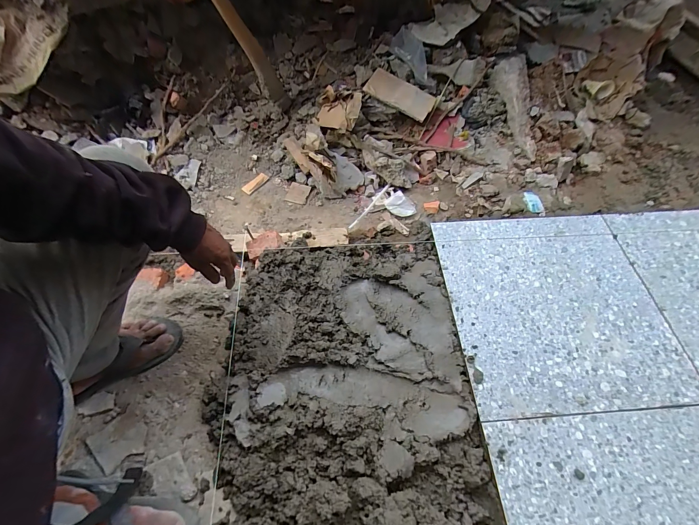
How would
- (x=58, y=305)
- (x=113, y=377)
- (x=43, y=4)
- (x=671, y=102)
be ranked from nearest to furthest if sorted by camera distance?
(x=58, y=305), (x=113, y=377), (x=43, y=4), (x=671, y=102)

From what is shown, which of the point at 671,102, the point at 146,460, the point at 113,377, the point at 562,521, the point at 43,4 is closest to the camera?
the point at 562,521

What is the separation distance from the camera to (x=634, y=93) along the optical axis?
1107mm

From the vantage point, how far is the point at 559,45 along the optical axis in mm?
1113

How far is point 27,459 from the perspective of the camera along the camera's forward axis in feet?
0.837

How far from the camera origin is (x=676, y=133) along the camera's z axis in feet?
3.435

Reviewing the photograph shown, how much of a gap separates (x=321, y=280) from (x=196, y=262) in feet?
0.816

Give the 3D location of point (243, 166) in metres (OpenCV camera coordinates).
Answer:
(-0.330, -0.299, 0.985)

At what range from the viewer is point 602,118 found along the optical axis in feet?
3.426

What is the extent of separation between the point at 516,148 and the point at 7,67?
1.356 m

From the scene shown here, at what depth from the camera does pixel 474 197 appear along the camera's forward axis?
0.895 meters

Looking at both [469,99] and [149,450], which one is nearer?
[149,450]

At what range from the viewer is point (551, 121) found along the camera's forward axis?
0.946 m

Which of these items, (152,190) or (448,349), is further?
(448,349)

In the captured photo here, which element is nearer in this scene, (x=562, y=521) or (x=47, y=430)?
(x=47, y=430)

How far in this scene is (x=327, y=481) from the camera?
1.513 ft

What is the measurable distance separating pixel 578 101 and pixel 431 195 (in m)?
0.601

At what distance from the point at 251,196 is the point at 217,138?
263mm

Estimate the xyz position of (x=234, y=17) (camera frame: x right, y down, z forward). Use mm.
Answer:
(-303, -644, 832)

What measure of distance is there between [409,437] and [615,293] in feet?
1.635

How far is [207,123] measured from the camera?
41.01 inches

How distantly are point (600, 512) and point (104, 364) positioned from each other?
79.2 cm

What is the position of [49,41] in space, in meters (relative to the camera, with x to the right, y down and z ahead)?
(-0.753, -0.554, 0.793)
